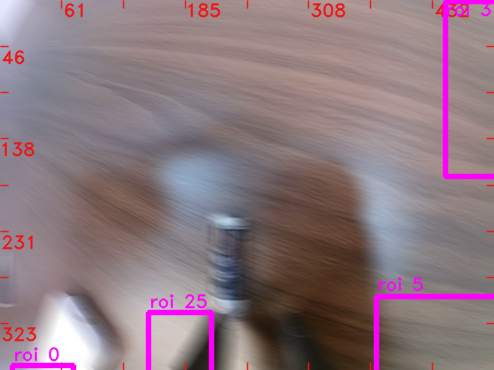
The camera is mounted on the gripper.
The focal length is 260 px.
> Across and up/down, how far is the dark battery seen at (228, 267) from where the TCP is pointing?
To point right at the dark battery seen at (228, 267), I need to shift 10 millimetres to the left and 18 millimetres up.
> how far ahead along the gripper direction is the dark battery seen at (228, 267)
Along the tool axis, the dark battery seen at (228, 267) sits beyond the tool tip by 14 millimetres.
